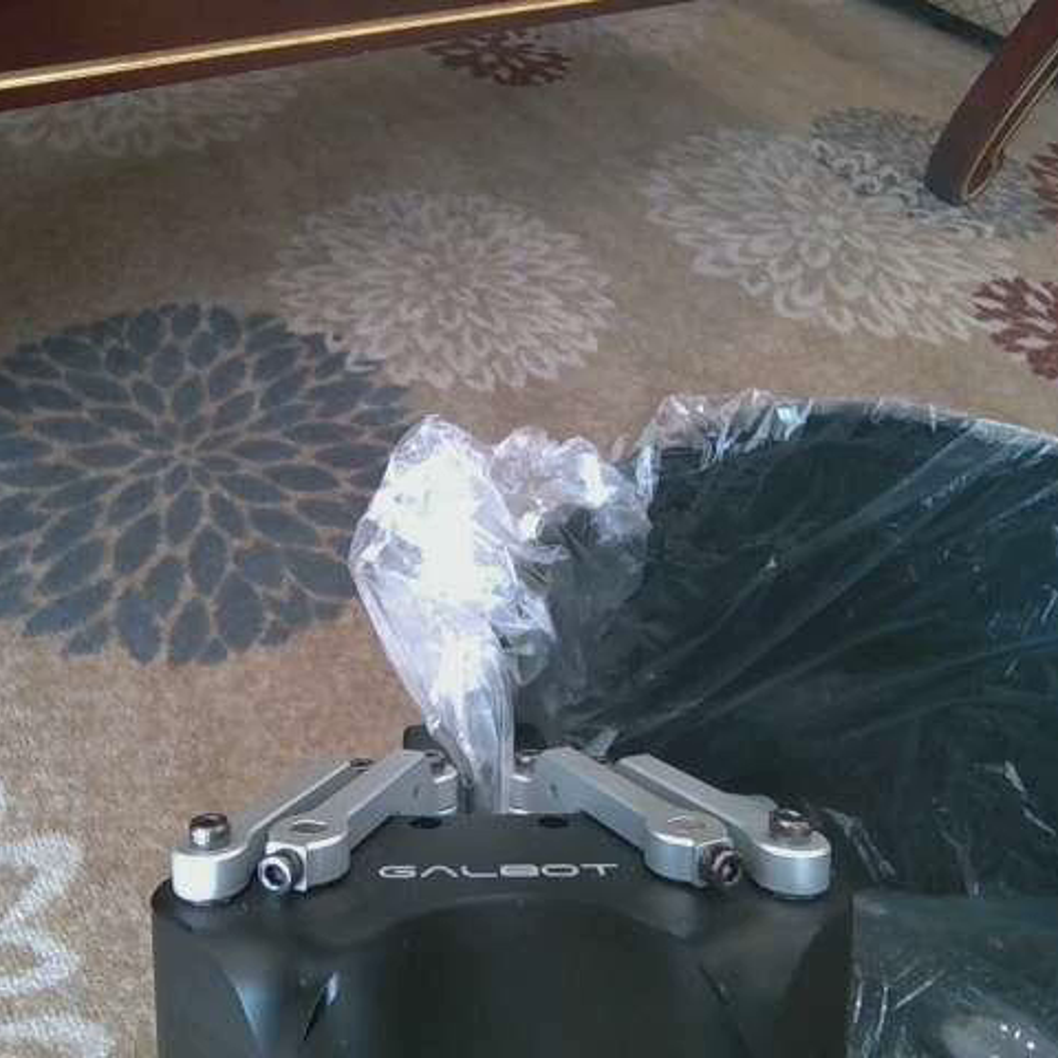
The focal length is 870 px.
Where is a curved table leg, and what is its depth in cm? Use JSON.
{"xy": [1045, 38], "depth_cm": 94.4}
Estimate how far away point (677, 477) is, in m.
0.22
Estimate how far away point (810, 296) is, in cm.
91.5
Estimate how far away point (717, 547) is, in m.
0.24
